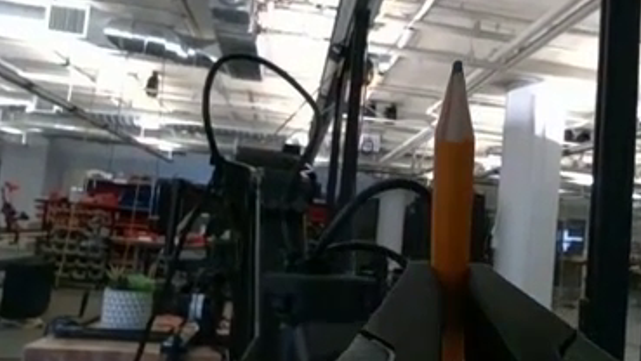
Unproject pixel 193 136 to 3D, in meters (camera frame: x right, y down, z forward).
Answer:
(-1.266, -0.450, 6.080)

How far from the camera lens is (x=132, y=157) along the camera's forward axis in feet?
20.023

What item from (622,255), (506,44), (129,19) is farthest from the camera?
(129,19)

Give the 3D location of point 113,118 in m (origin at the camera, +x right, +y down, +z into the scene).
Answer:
(-2.025, -0.611, 6.046)

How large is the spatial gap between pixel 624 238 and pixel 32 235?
6001mm

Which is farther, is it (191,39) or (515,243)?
(191,39)

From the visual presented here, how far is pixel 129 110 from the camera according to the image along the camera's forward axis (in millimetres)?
6061

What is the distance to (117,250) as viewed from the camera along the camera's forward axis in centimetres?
579.0

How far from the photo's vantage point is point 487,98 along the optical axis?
17.337ft

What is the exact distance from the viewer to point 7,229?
5.730m

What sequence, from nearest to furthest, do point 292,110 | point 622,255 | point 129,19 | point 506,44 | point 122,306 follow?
1. point 622,255
2. point 122,306
3. point 506,44
4. point 129,19
5. point 292,110

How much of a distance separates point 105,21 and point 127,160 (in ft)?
4.937

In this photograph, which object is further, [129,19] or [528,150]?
[129,19]

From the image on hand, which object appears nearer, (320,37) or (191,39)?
(320,37)

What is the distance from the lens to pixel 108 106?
19.875 feet

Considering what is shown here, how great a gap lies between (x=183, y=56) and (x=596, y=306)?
5.029 m

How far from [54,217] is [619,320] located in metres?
5.938

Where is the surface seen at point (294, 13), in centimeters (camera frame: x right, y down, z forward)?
(-18.6, -131.9, 456.0)

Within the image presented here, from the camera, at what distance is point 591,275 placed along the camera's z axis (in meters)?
0.555

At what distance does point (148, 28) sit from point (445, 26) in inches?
100.57

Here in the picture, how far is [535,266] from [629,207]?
4456 millimetres

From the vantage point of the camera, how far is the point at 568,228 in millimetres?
5245

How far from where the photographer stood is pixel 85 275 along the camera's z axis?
571.5 cm
